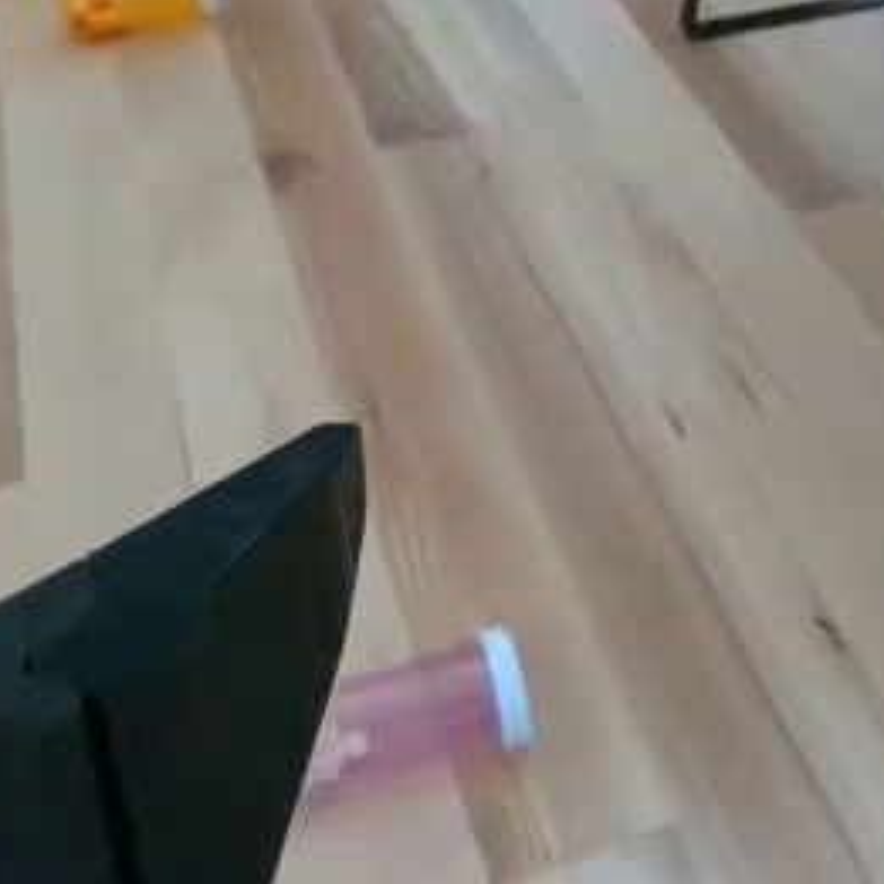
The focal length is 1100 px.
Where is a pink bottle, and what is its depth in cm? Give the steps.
Position in the image: (438, 712)
Edge pixels: (394, 670), (422, 771)
Apparent size = √((422 - 394)² + (771 - 670)²) = 105 px
True size ≈ 2.4 cm
Depth = focal length · true size / apparent size = 1100 · 2.4 / 105 = 25.1 cm
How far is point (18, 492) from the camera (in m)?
0.301
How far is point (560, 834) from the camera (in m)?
0.244
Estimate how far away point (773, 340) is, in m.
0.358
